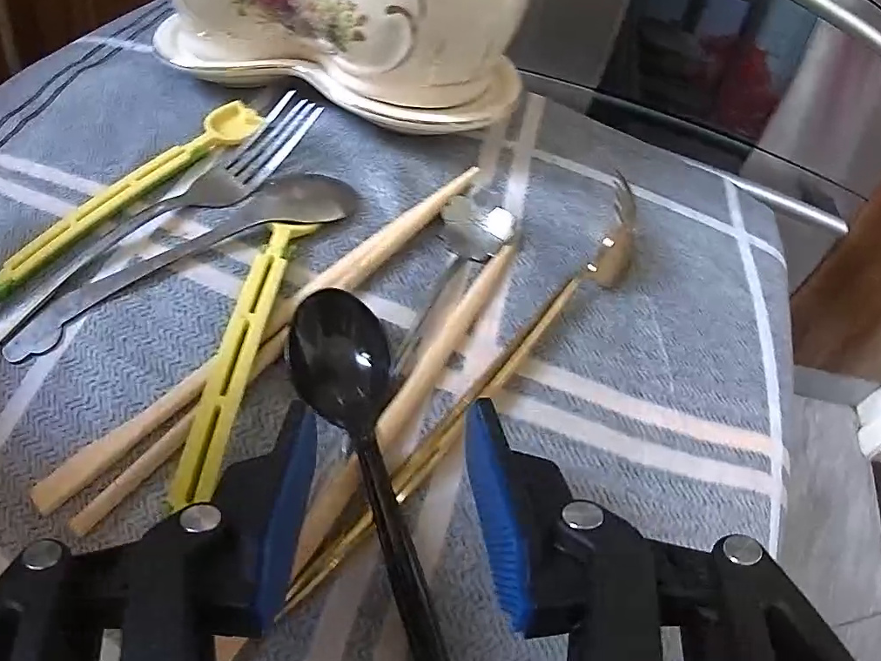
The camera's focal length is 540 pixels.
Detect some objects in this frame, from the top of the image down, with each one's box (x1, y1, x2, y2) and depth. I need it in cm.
- gold fork: [281, 172, 637, 615]; 19.0 cm
- silver metal spoon: [3, 174, 359, 363]; 19.7 cm
- silver metal spoon: [393, 195, 517, 384]; 19.3 cm
- yellow-green plastic utensil: [170, 224, 319, 509]; 11.7 cm

